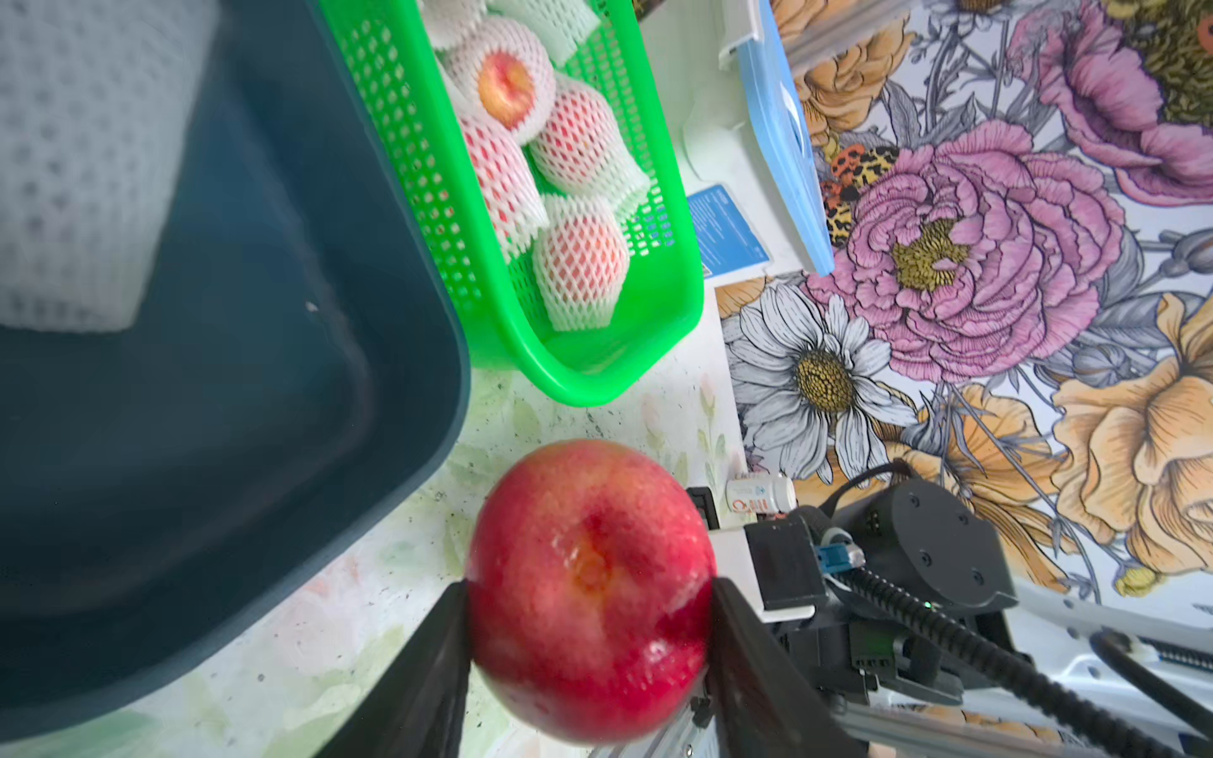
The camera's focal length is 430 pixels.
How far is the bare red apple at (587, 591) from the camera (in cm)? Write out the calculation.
Actual size ~ 5.1 cm
Edge pixels: (467, 579), (710, 605)
Size in the image = sqrt((710 - 467)**2 + (605 - 579)**2) = 244 px
Distance from the camera = focal length * actual size / size in the image = 430 * 5.1 / 244 = 9.0 cm
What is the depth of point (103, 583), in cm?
13.4
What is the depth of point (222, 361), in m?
0.170
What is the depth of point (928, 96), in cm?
62.7
